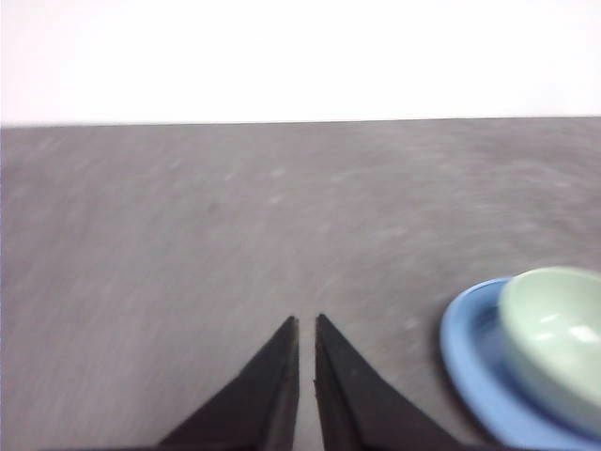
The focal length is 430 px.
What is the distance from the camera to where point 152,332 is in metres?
0.329

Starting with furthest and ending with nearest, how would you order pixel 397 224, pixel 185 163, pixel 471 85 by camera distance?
1. pixel 471 85
2. pixel 185 163
3. pixel 397 224

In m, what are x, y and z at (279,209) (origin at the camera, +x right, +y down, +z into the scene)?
(-0.033, -0.020, 0.498)

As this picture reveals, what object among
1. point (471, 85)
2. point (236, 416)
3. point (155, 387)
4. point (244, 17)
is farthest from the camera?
point (471, 85)

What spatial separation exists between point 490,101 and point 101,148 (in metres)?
0.709

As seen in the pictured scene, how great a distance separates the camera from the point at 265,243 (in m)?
0.438

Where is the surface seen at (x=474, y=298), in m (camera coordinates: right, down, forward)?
(0.142, 0.062, 0.365)

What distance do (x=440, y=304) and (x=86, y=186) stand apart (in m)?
0.413

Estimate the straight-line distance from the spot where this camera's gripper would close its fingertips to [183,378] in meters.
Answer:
0.209

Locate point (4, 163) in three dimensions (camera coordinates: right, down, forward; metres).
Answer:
(-0.376, -0.077, 0.530)

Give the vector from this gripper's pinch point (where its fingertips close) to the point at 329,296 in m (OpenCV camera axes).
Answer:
(0.018, 0.033, 0.257)

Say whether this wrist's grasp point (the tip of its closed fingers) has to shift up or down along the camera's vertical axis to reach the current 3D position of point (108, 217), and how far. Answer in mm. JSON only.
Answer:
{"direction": "up", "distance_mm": 39}

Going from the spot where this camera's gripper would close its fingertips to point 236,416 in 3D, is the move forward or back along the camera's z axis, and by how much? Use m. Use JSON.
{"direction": "back", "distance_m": 0.049}

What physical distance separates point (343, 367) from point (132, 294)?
1.026 ft

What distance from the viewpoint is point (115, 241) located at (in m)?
0.419

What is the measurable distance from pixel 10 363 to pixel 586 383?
0.410m

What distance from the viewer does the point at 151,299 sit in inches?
14.10

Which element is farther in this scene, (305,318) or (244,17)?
(244,17)

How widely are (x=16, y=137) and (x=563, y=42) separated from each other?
0.954 meters

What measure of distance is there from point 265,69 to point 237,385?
0.667 metres

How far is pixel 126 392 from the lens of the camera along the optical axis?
285 millimetres

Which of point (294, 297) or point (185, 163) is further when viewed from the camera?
point (185, 163)

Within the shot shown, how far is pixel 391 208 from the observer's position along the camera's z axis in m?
0.524

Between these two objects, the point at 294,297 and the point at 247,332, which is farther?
the point at 294,297

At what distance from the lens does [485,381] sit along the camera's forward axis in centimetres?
31.9

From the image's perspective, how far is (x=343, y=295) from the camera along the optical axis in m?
0.383

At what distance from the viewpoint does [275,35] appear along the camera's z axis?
2.172 feet
